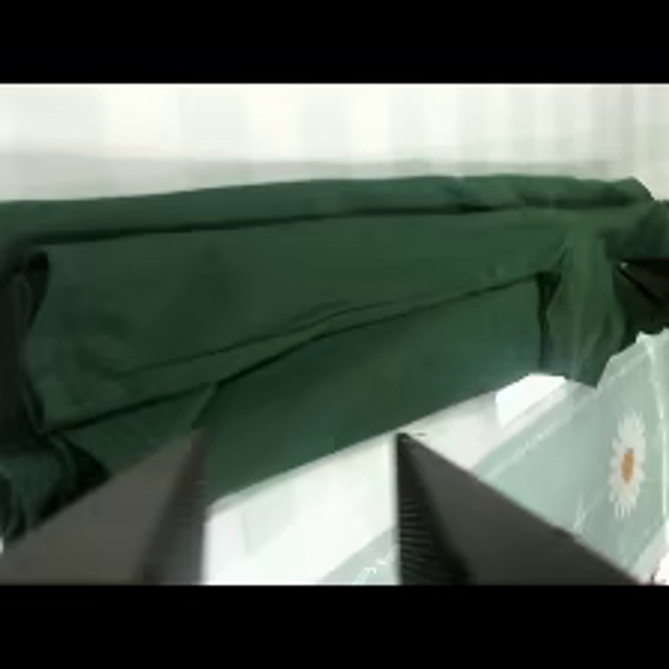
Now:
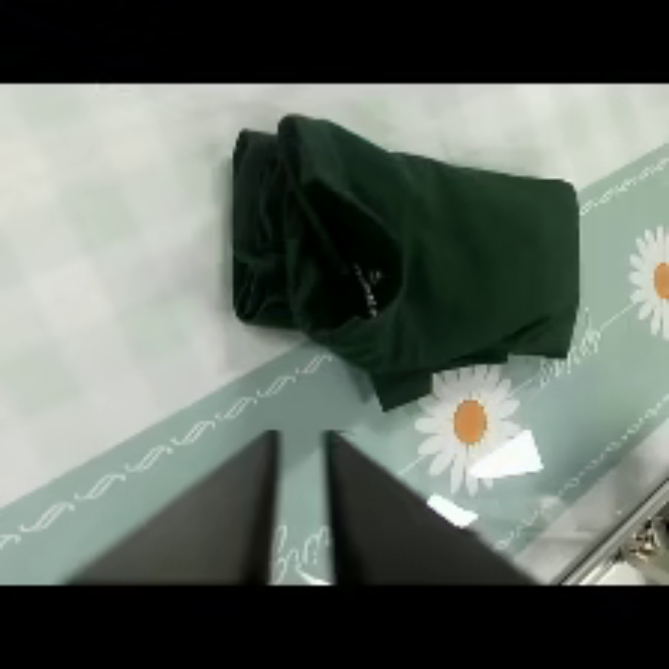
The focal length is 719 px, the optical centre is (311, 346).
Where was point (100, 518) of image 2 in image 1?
out of view
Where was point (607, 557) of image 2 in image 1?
out of view
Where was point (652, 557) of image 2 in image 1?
out of view
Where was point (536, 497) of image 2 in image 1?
out of view
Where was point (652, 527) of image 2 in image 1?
out of view
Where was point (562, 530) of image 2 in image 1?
out of view
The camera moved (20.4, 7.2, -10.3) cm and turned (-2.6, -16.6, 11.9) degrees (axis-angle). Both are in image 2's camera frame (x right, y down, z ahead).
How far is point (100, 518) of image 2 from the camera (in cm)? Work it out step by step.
Same point in image 1: out of view, so can't triangulate
Estimated depth ≈ 44.2 cm
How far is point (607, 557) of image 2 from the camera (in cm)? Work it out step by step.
Same point in image 1: out of view, so can't triangulate
Estimated depth ≈ 68.0 cm
